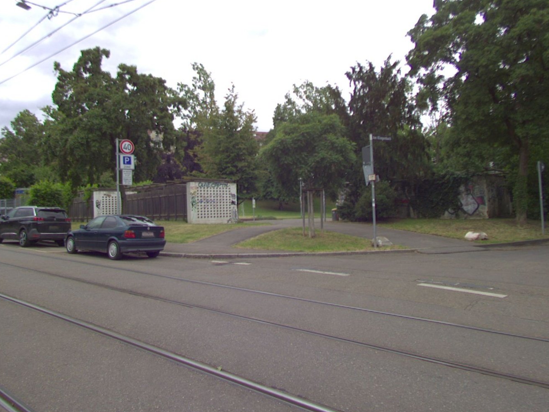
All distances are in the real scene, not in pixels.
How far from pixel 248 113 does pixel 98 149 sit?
65.1ft

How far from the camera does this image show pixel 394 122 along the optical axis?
2356 centimetres

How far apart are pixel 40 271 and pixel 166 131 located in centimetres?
1101

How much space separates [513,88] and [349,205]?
10199 mm

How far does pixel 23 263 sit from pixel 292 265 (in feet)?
26.5

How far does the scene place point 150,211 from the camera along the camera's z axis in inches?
1106

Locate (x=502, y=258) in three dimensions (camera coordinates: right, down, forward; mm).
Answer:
(6519, 1444, 12552)

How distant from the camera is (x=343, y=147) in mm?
15070

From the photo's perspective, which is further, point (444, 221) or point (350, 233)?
point (444, 221)

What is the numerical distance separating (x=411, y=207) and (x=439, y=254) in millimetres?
12592

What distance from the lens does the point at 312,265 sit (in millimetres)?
11809

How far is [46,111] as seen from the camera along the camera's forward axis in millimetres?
72319

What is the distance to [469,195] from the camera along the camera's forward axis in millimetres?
23281

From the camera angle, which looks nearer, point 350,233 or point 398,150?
point 350,233

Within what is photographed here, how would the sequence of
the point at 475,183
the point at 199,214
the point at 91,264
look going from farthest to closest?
the point at 199,214 > the point at 475,183 > the point at 91,264

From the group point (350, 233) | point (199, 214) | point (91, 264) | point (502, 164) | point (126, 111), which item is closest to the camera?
point (91, 264)

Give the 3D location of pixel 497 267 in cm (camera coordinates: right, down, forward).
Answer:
(545, 145, 1076)

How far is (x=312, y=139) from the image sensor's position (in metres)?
15.7

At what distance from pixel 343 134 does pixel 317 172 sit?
2163 millimetres

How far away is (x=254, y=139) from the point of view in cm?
3635

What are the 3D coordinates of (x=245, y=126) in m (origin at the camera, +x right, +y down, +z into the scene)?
(-2.52, -6.70, 35.72)

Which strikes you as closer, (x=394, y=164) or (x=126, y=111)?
(x=126, y=111)

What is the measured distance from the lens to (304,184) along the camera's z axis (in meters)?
16.3
